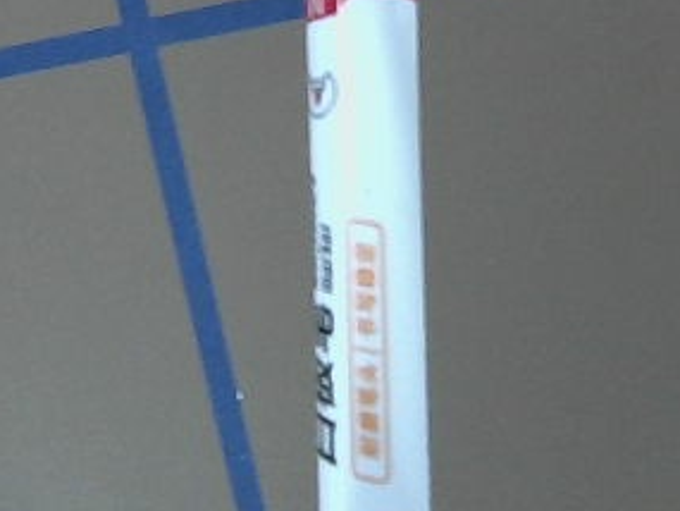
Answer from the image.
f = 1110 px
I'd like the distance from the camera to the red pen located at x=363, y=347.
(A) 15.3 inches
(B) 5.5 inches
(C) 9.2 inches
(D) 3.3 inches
B

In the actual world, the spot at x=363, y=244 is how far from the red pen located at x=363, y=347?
0.5 inches

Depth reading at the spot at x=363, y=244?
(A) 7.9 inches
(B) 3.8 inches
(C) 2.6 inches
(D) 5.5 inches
D

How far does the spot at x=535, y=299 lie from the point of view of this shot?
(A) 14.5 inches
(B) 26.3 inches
A

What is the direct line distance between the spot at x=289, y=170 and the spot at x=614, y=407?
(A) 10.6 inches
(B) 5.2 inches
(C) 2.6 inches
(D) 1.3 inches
B

